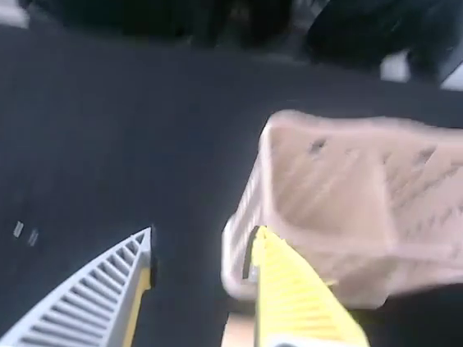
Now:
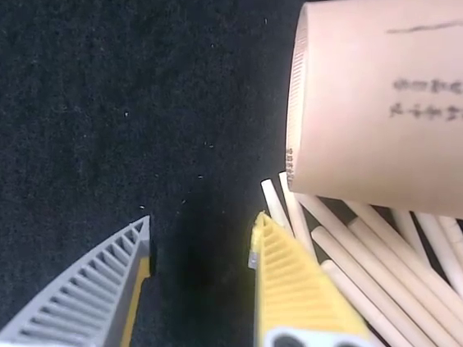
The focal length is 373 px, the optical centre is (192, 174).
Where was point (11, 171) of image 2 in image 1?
hidden
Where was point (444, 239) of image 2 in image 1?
out of view
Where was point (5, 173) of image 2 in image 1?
hidden
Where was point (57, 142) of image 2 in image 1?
hidden
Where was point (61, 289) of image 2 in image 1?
on the gripper
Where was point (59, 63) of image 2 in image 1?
hidden
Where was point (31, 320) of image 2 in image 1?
on the gripper
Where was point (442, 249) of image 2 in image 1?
out of view
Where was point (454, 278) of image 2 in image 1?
out of view
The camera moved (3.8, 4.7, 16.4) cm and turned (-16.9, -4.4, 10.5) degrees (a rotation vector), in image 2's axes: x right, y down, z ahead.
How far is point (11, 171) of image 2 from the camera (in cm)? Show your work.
Same point in image 1: hidden, so can't triangulate
Depth by eye ≈ 15.8 cm
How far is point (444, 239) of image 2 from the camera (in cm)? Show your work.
Same point in image 1: out of view, so can't triangulate
Depth by eye ≈ 13.1 cm
